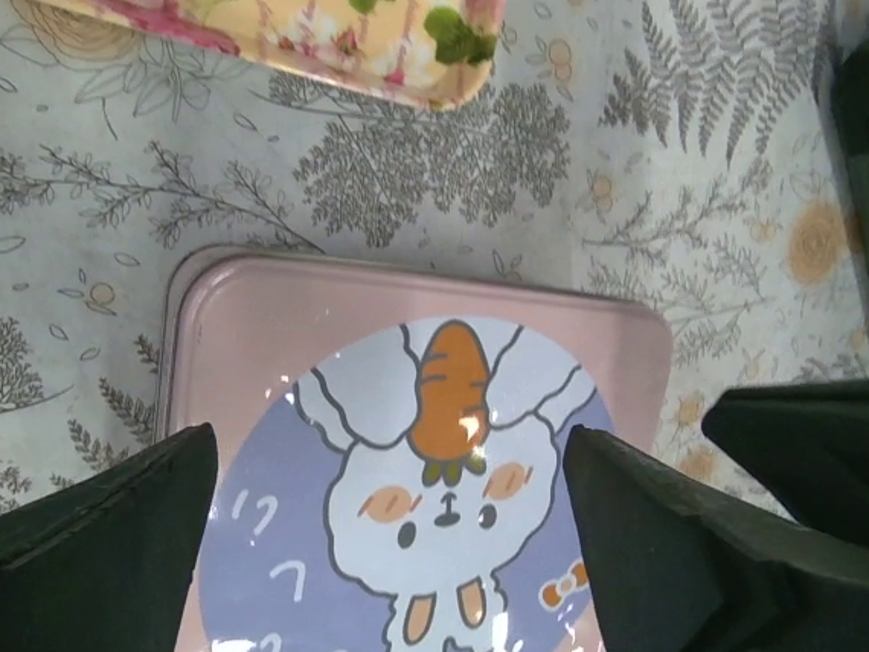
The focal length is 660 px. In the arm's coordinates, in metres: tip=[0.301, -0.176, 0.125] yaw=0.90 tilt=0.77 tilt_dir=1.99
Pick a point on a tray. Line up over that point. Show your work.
Tray: at (395, 43)
Where the gripper would land: (320, 390)
Offset right in the image ~ 0.047 m
Offset up in the image ~ 0.114 m
Image right, in the arm's axes = (cos(yaw), sin(yaw)) = (cos(0.90), sin(0.90)) = (0.622, 0.783)
Image up, in the arm's axes = (-sin(yaw), cos(yaw)) = (-0.783, 0.622)
Move = offset right * image right + offset up * image up = 0.047 * (0.622, 0.783) + 0.114 * (-0.783, 0.622) = (-0.060, 0.108) m
New position = tip + move = (0.301, -0.176) + (-0.060, 0.108) = (0.241, -0.068) m
Length of the move = sqrt((-0.060)**2 + 0.108**2) = 0.124 m
Lined up before the move (within 0.02 m)? 0.124 >= 0.02, so no
